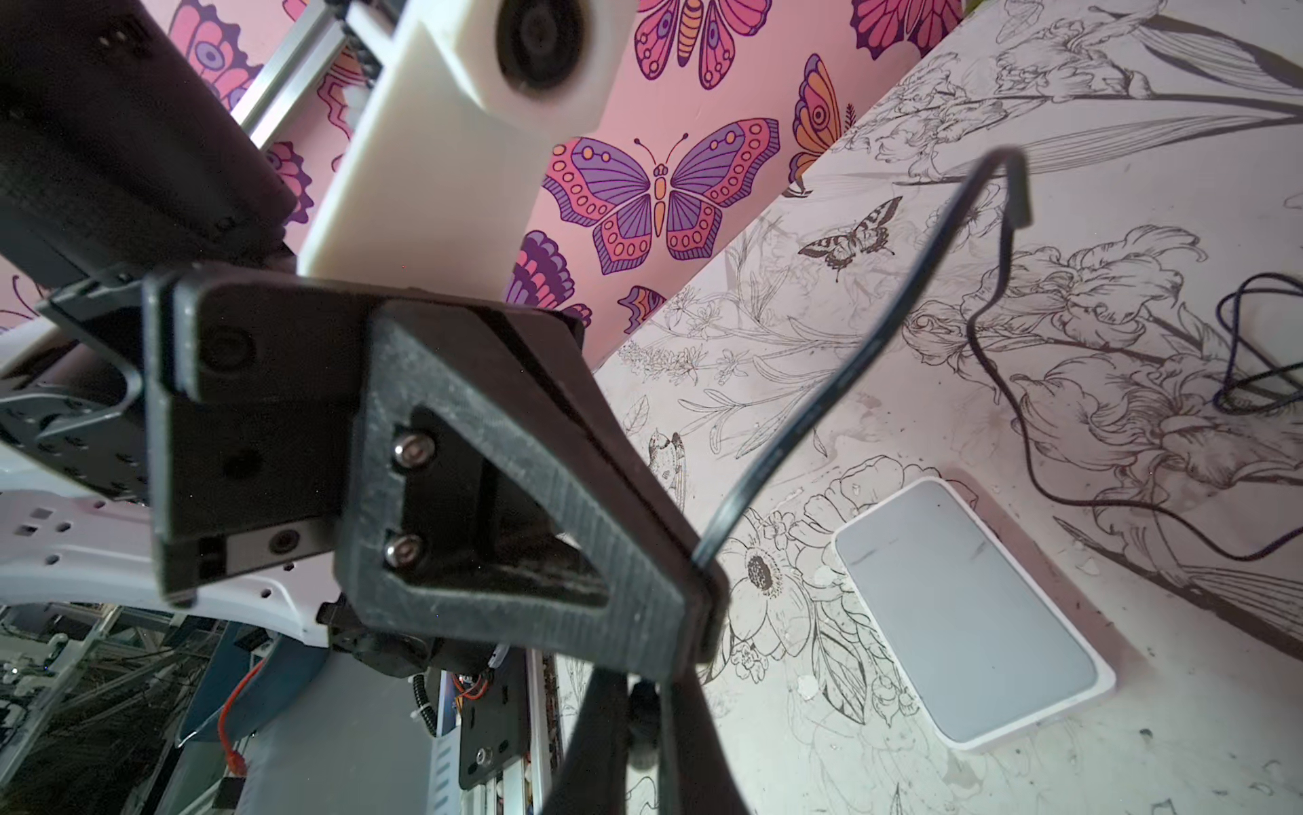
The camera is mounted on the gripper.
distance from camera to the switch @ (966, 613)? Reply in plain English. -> I'd estimate 0.214m.
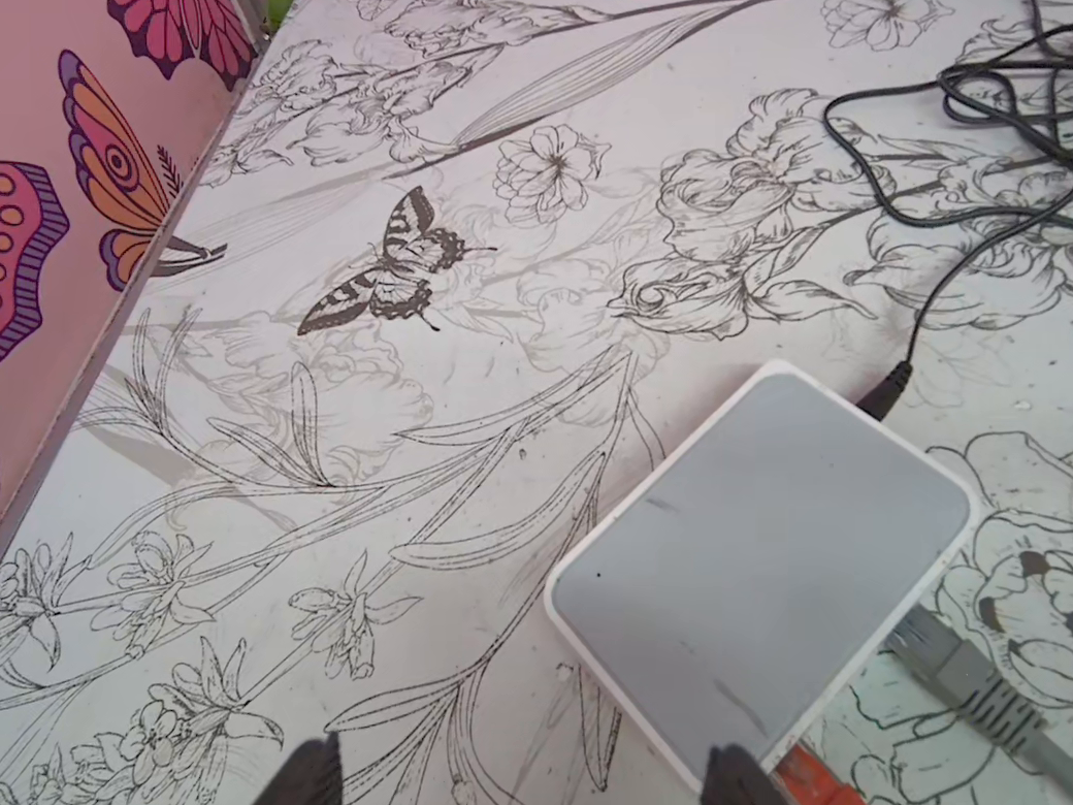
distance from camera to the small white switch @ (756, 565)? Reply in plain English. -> I'd estimate 0.183m.
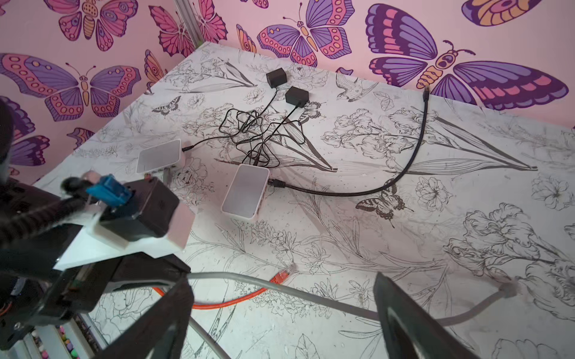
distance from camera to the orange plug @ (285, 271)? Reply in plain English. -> I'd estimate 0.320m.
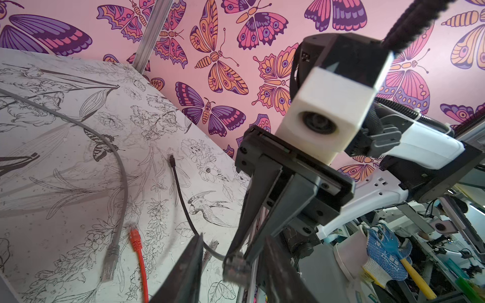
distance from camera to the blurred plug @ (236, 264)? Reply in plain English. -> I'd estimate 0.111m.
